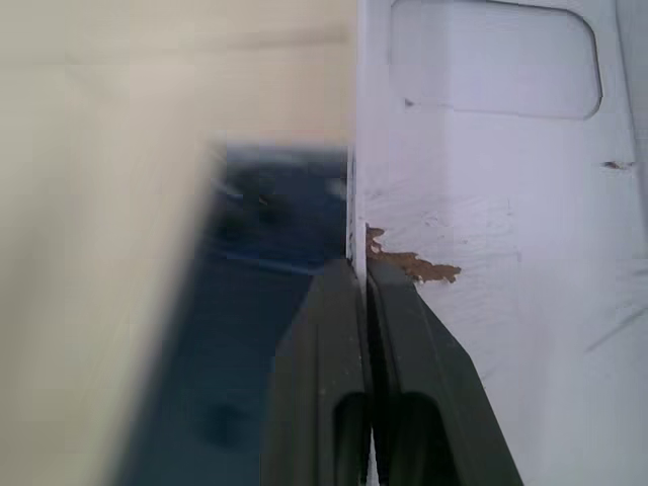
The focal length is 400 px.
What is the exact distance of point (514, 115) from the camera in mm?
131

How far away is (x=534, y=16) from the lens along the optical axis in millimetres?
142

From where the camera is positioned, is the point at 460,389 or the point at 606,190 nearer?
the point at 460,389

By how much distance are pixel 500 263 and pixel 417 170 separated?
0.121 ft

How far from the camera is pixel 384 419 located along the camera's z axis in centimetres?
6.3

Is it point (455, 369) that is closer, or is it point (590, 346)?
point (455, 369)

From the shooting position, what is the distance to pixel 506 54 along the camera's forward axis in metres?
0.14

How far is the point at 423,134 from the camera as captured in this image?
4.97 inches

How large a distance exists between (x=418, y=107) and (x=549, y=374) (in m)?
0.09

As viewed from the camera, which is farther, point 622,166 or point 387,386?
point 622,166

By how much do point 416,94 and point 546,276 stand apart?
6.9 centimetres

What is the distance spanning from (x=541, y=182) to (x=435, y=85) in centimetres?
4.6

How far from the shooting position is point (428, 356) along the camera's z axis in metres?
0.06

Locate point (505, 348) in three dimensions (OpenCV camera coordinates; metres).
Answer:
(0.052, 0.030, 0.111)

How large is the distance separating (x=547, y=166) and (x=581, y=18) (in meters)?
0.06

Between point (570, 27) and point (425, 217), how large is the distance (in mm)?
94

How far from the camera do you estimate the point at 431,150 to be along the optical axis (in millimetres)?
125

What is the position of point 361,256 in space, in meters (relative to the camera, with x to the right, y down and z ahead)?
(0.009, 0.003, 0.086)

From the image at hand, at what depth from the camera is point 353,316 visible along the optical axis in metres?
0.07

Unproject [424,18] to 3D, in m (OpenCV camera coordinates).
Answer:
(0.036, -0.076, 0.136)

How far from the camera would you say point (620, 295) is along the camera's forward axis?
0.12 m
